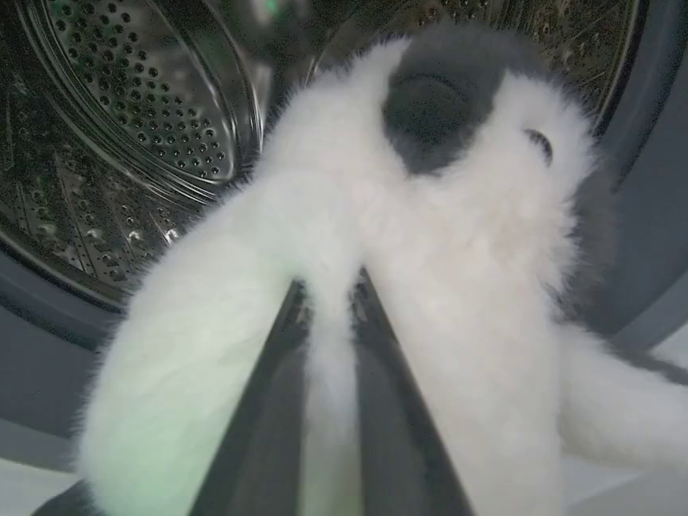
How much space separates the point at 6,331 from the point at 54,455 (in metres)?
0.071

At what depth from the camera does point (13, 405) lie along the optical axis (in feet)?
0.518

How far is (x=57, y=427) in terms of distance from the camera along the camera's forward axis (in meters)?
0.172

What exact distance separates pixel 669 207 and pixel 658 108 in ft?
0.132

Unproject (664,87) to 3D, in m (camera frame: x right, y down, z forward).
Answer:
(0.124, -0.066, 0.147)

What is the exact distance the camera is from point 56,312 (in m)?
0.189

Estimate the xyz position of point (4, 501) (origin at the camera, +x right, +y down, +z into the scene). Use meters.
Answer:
(-0.178, 0.128, 0.196)

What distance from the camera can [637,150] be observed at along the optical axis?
0.163 m

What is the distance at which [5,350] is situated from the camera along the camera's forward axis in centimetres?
15.5

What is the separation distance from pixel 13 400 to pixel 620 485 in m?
0.310

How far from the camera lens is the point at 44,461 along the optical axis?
189 mm

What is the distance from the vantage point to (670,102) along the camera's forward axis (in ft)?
0.476

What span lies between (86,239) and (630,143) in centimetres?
29.2

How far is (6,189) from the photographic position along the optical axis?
19.2 cm

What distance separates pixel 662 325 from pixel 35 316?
274 millimetres

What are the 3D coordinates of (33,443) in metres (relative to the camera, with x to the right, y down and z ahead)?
(-0.145, 0.087, 0.177)

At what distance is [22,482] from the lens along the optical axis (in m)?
0.199
